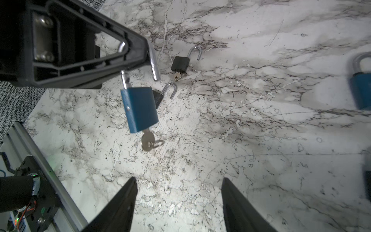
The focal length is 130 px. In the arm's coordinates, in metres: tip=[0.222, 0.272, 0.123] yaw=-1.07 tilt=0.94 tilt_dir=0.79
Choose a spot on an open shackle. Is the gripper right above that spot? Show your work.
Open shackle: pixel (189, 52)
Going straight down, the gripper lands at: (206, 178)
Error right in the image ≈ -0.011 m
Error up in the image ≈ 0.221 m
Image right, in the arm's axes = (cos(yaw), sin(yaw)) = (cos(-1.07), sin(-1.07)) = (0.480, -0.877)
Image up, in the arm's axes = (-sin(yaw), cos(yaw)) = (0.877, 0.480)
Move = error right · image right + error up · image up = -0.011 · (0.480, -0.877) + 0.221 · (0.877, 0.480) = (0.189, 0.116) m
Target = tip + move = (0.222, 0.272) + (0.189, 0.116) = (0.411, 0.388) m
Length of the move = √(0.189² + 0.116²) = 0.222 m
Lined up (within 0.02 m)? 0.222 ≥ 0.02, so no
